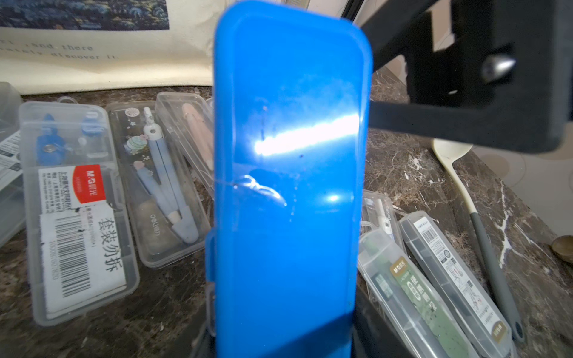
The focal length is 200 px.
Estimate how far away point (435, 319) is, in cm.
14.7
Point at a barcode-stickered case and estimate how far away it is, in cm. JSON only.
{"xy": [68, 115], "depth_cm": 13.4}
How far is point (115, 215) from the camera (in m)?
0.123
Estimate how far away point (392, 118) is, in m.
0.078
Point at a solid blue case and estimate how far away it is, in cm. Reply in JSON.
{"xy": [293, 58], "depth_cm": 5.9}
